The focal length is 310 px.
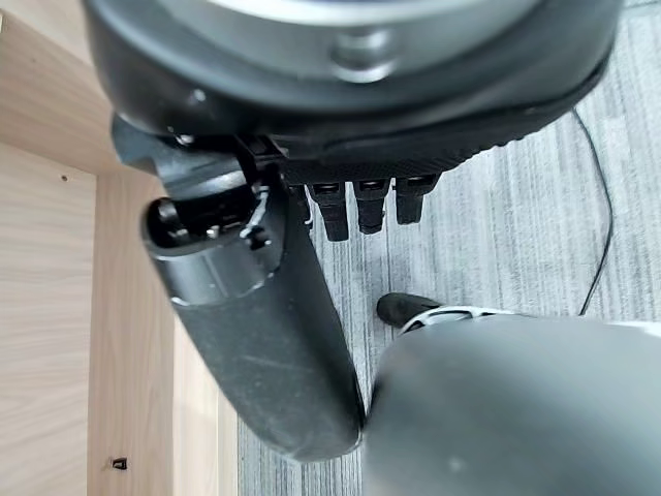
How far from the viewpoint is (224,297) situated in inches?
2.57

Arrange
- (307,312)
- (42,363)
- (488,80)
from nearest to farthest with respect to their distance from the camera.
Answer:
(488,80) < (307,312) < (42,363)

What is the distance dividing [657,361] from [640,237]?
606 millimetres

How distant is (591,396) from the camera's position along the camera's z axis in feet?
0.225

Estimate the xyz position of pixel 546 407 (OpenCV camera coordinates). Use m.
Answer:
(0.050, 0.034, 0.071)

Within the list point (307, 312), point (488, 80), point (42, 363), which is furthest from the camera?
point (42, 363)

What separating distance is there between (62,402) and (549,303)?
2.738 feet

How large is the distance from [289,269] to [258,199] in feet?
0.054

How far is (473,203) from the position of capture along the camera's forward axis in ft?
1.874

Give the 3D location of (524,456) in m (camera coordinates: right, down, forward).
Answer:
(0.042, 0.043, 0.067)

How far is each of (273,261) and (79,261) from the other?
25.40 inches

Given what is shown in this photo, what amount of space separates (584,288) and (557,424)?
0.580 m

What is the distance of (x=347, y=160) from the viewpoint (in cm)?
6.6

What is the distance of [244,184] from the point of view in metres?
0.064

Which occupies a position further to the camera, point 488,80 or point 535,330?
point 535,330

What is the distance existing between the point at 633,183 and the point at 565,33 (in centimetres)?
67.0

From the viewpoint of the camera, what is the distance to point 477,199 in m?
0.570

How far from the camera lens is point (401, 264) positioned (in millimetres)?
587

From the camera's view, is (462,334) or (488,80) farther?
(462,334)

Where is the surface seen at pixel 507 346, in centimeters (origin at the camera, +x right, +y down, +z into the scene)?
(5.1, 2.6, 9.0)

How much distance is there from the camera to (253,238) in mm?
63

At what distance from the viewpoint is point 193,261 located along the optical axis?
61mm

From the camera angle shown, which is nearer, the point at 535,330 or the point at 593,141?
the point at 535,330
